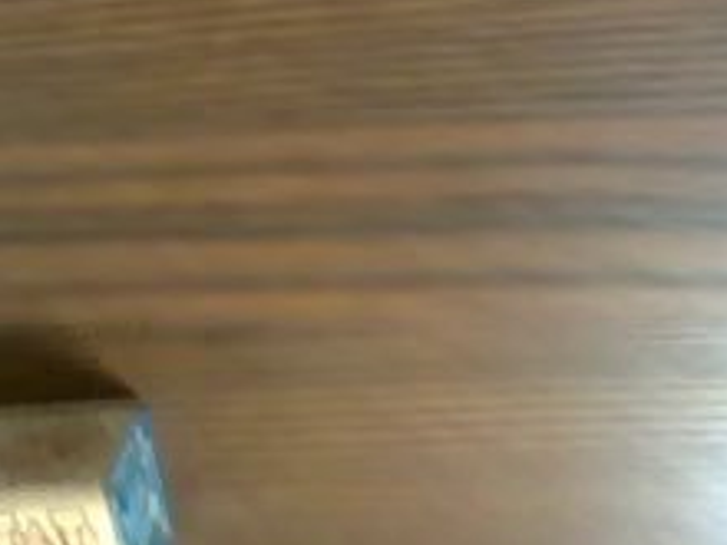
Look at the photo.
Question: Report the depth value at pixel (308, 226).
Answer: 17.6 centimeters

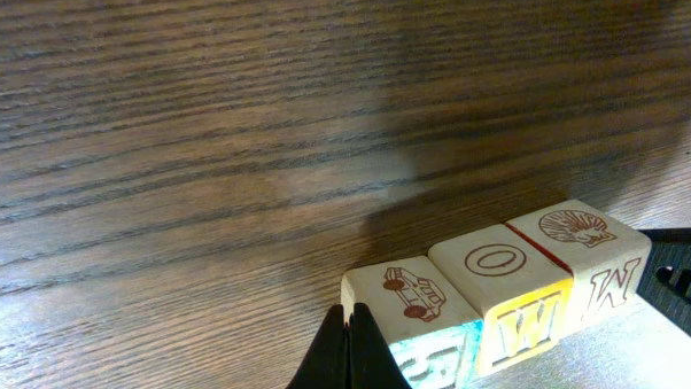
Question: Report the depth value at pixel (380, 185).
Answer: 10.6 centimeters

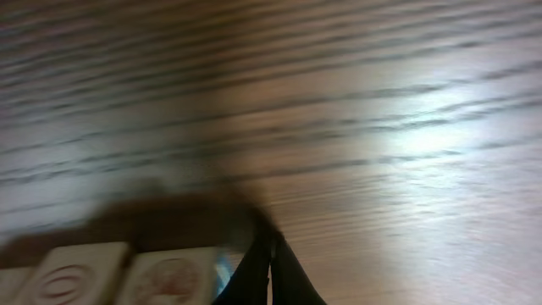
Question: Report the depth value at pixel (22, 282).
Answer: 8.6 centimeters

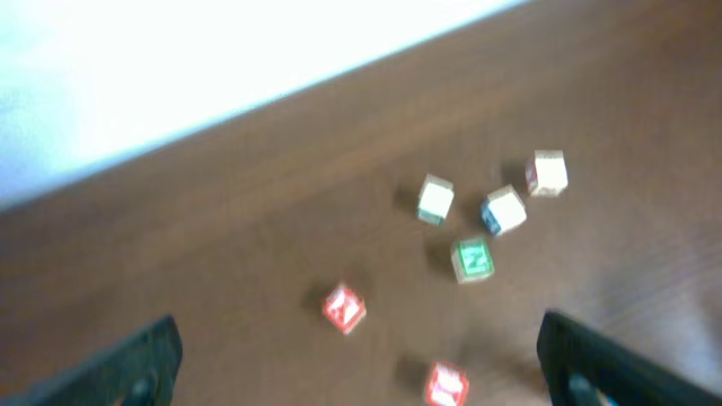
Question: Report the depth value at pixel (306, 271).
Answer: 39.3 centimeters

